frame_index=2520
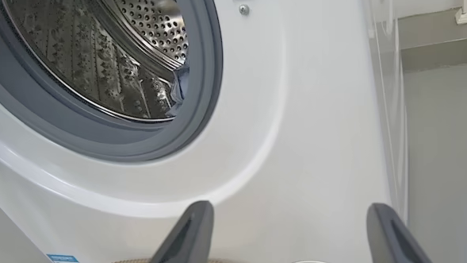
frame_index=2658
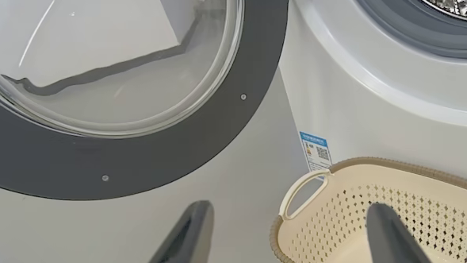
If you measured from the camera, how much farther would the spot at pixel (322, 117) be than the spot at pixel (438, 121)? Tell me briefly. Looks like 16.4 cm.
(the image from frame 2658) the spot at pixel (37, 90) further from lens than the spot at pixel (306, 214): No
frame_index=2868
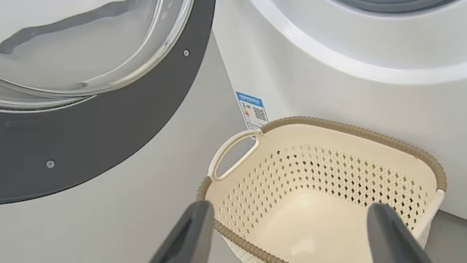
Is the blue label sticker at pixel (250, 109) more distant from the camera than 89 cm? No
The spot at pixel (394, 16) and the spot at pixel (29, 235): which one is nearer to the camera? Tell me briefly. Looks like the spot at pixel (394, 16).
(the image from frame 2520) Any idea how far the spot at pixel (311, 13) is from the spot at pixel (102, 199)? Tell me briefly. Roughly 37.8 cm.
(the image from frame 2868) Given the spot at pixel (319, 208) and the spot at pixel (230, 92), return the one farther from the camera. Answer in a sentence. The more distant is the spot at pixel (230, 92).
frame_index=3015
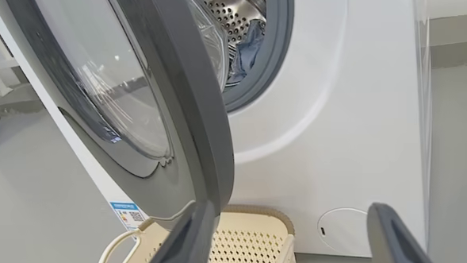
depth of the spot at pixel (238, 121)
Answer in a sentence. The camera is 55.0 cm from the spot at pixel (238, 121).
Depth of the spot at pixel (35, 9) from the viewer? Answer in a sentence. The camera is 54.2 cm from the spot at pixel (35, 9).
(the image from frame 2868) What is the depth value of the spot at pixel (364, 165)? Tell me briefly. Roughly 51.9 cm.
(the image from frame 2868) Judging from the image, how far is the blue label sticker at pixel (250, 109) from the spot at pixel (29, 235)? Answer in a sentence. The distance is about 46.0 cm.
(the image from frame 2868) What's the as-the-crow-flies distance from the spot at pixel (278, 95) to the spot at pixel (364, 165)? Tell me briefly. Straight line: 17.0 cm.
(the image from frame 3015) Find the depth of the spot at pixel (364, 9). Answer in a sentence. The depth is 38.5 cm.
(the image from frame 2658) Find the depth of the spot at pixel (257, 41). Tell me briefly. Looks like 48.6 cm.
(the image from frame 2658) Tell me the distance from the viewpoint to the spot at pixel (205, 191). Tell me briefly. Looks like 84.2 cm.
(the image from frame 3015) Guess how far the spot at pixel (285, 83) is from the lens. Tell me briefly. 48.7 cm, roughly.
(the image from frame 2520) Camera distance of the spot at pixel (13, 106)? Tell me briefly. Close to 48.8 cm.
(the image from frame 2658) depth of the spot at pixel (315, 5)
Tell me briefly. Somewhere near 52.1 cm.
